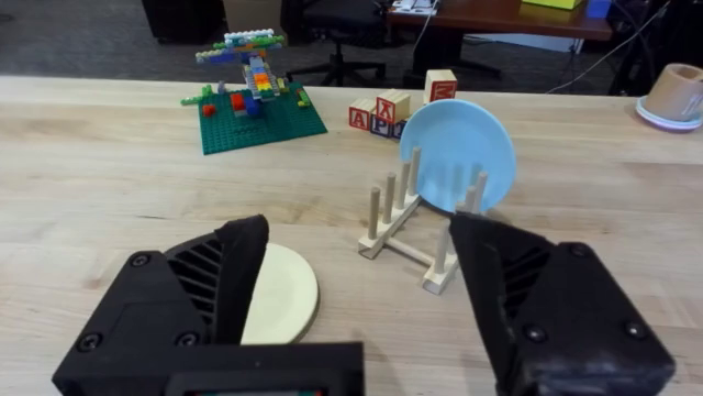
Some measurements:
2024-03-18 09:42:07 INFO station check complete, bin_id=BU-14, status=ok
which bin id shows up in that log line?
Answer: the bin id is BU-14.
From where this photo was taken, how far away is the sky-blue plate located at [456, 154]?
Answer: 14.9 in
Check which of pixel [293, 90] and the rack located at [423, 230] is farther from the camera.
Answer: pixel [293, 90]
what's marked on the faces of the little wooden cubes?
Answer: capital letters
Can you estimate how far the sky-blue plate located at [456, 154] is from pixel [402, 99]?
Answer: 5.5 in
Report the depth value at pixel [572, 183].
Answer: 18.1 in
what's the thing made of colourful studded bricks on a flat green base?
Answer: a lego-style brick build
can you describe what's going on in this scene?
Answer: a black gripper is reaching over a light wooden table that has a wooden peg rack, a light blue plate and a cream-coloured round plate on it. further back there are some toy blocks and a colourful brick model on a green base. behind the table you can see an office chair and a desk on a dark floor.
